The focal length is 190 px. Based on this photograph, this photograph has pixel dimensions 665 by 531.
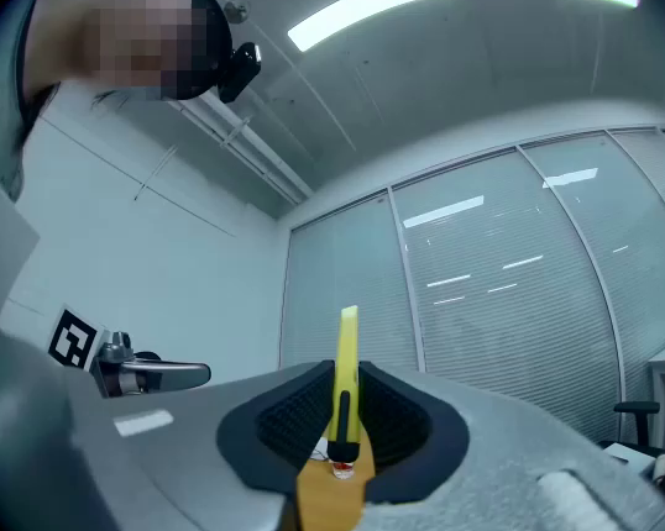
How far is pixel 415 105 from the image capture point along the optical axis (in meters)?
1.517

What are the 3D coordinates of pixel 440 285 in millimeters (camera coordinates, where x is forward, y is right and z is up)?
(922, 592, -109)

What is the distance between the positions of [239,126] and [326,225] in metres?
1.094

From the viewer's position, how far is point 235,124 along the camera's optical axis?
3.937ft

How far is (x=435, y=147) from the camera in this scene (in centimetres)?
126.1

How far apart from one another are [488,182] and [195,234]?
7.069ft

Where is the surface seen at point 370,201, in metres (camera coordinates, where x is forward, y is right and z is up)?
(1.450, 0.299, 0.517)

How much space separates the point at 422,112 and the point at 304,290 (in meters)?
2.084

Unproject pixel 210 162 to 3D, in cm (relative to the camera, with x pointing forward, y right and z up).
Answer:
(157.1, -121.3, 102.4)

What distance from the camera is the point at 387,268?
115.3 centimetres

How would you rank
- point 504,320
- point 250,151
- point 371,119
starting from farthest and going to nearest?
point 371,119, point 250,151, point 504,320

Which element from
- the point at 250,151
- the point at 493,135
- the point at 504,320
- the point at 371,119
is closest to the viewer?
the point at 504,320

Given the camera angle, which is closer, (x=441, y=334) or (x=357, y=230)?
(x=441, y=334)

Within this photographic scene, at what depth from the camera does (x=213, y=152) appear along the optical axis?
1618mm

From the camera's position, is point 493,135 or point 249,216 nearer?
point 493,135

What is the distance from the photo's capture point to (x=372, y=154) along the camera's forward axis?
1.634 m

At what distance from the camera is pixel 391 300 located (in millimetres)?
1062

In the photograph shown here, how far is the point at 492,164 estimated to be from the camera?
947 millimetres

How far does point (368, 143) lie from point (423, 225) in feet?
3.929

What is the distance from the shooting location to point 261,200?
78.77 inches

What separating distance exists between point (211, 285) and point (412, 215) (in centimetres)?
155.8

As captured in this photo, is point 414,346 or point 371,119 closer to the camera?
point 414,346

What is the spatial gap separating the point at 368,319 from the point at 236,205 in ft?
5.276
